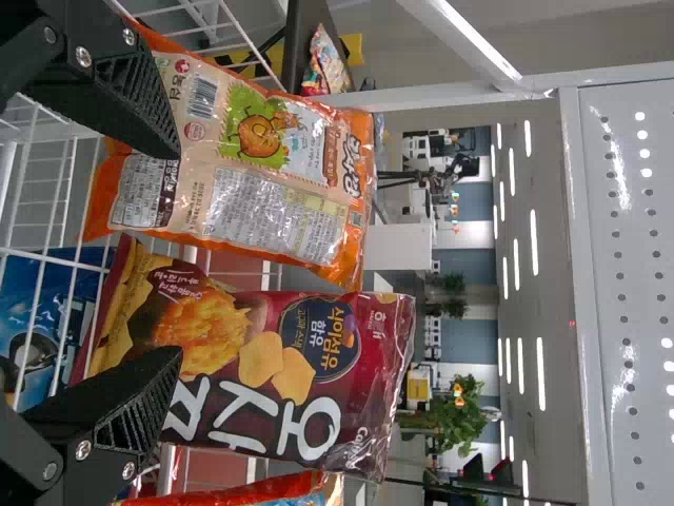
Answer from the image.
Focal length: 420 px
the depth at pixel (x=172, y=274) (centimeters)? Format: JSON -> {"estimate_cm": 31.5}
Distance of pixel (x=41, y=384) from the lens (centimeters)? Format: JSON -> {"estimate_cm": 34.8}
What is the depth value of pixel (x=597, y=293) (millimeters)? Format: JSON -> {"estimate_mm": 308}
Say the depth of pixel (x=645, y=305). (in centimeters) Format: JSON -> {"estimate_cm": 29.9}
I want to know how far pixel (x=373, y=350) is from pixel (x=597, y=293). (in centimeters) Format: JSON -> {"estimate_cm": 17.6}
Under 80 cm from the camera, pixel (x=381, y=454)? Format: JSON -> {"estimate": true}
